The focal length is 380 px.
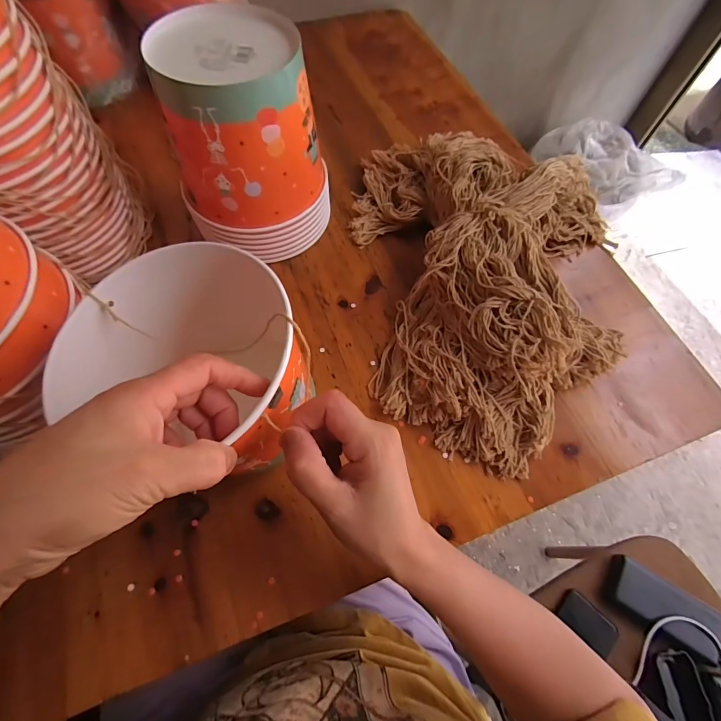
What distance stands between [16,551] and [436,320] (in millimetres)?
345

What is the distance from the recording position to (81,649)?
295mm

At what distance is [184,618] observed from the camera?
0.304m

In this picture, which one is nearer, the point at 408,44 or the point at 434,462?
the point at 434,462

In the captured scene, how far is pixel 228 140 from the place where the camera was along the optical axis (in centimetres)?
32.8

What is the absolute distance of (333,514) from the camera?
0.219m

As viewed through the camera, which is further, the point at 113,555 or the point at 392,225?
the point at 392,225

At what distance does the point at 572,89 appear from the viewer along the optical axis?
1.034 metres

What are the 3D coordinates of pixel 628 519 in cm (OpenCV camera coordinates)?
(70.1, 41.5, 99.3)

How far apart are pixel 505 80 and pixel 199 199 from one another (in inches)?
36.43

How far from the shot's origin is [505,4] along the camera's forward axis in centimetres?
79.5

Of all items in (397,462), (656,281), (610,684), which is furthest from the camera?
(656,281)

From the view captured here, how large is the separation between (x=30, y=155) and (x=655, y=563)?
3.041 ft

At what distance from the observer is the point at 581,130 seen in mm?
975

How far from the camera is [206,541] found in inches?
12.92

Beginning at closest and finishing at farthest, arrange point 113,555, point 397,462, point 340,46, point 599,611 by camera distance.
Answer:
point 397,462 < point 113,555 < point 599,611 < point 340,46

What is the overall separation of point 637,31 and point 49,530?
56.74 inches

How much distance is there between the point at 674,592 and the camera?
554mm

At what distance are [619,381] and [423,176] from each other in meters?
0.333

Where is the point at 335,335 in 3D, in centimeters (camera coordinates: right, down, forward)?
(-2.8, -2.8, 41.5)

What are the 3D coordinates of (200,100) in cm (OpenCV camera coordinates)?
(-12.9, -20.9, 30.5)

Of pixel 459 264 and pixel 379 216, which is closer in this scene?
pixel 459 264

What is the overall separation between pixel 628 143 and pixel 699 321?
2.183ft
